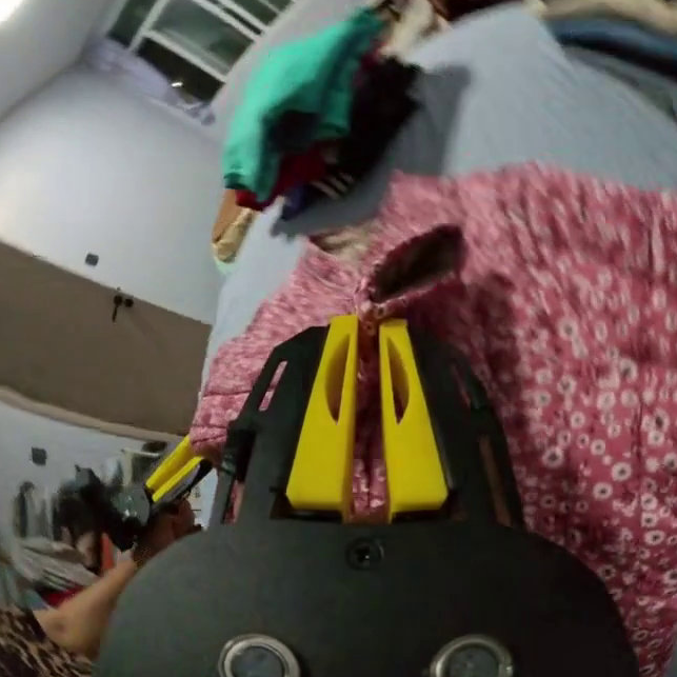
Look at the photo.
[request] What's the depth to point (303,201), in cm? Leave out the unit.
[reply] 51.2
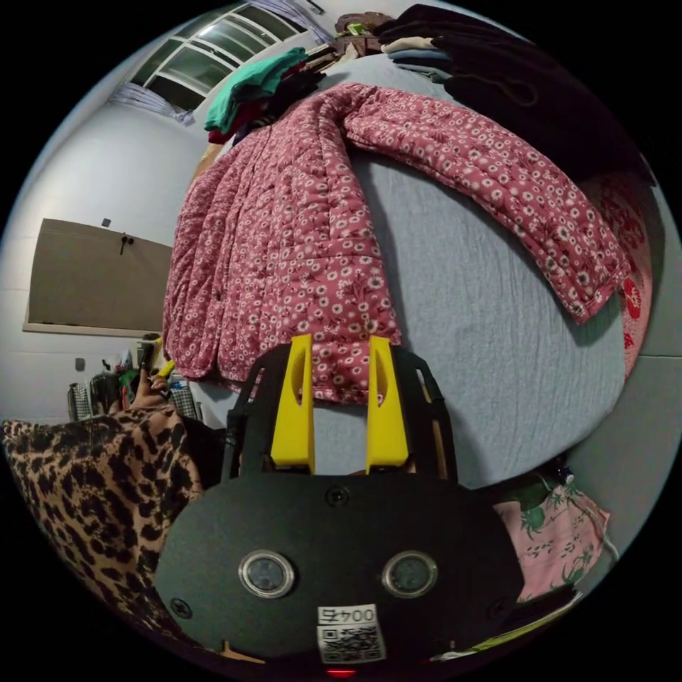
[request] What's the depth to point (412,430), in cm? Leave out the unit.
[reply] 6.8
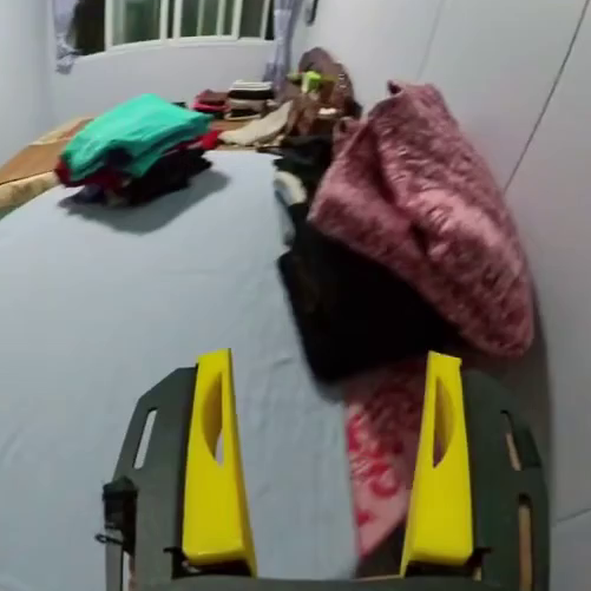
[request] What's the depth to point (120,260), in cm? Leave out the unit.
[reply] 73.6
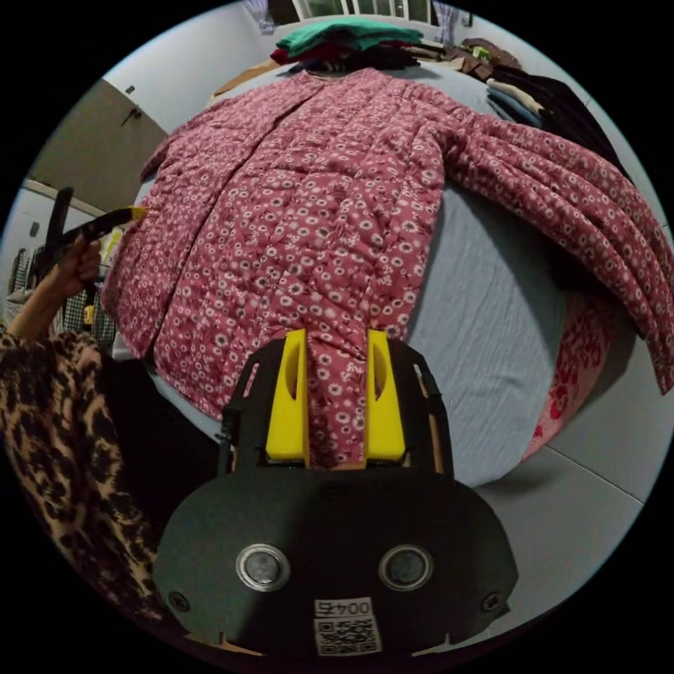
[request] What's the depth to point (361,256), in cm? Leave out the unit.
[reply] 15.3
